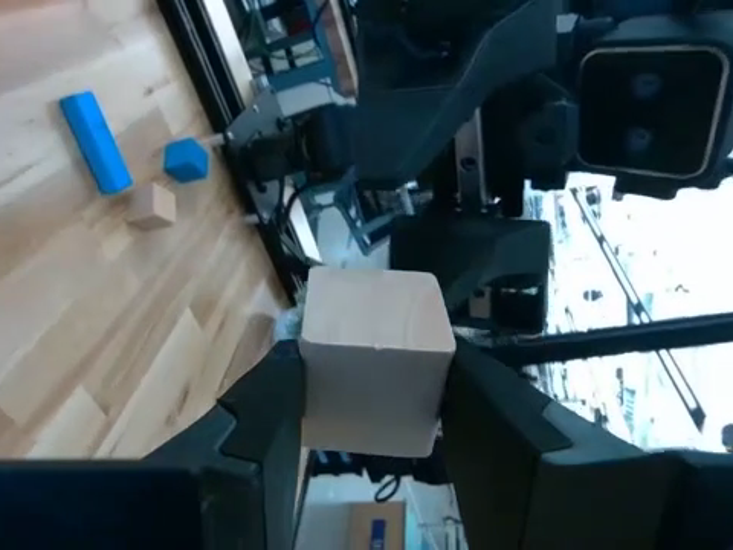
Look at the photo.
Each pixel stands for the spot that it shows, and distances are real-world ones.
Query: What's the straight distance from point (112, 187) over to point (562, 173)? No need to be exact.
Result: roughly 32 centimetres
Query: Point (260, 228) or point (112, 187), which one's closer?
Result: point (112, 187)
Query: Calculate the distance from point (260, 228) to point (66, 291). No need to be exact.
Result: roughly 33 centimetres
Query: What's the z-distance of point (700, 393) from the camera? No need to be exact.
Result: roughly 342 centimetres
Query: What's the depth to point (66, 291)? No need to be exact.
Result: roughly 32 centimetres
